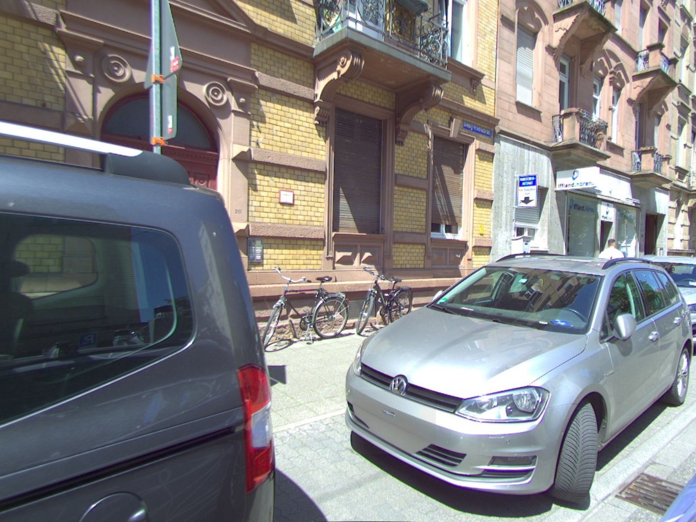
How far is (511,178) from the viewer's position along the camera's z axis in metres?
9.74

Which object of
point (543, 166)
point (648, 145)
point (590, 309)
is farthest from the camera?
point (648, 145)

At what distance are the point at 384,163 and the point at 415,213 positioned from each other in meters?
1.22

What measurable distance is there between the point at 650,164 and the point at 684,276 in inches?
314

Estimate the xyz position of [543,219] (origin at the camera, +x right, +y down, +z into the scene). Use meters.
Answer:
(5.36, -1.07, 11.49)

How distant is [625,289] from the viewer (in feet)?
11.3

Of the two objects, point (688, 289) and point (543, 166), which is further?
point (543, 166)

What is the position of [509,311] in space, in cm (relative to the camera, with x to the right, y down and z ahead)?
(169, 50, 439)

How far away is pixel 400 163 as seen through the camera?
821 cm

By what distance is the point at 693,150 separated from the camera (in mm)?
20477

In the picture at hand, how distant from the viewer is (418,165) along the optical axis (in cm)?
854

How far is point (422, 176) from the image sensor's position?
29.0 feet

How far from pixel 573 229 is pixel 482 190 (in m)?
6.07

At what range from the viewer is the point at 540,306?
485 centimetres

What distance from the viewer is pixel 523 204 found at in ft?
37.2

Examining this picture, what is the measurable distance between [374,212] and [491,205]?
3644 mm

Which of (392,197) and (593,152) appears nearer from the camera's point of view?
(392,197)

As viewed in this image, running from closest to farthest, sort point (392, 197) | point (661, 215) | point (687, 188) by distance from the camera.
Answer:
point (392, 197)
point (661, 215)
point (687, 188)

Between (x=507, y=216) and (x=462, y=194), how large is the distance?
2256 millimetres

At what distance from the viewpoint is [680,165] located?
18736 millimetres

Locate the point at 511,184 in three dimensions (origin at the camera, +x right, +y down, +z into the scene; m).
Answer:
(3.82, -1.69, 9.76)

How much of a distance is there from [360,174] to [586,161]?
21.9ft

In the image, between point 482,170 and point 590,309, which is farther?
point 482,170
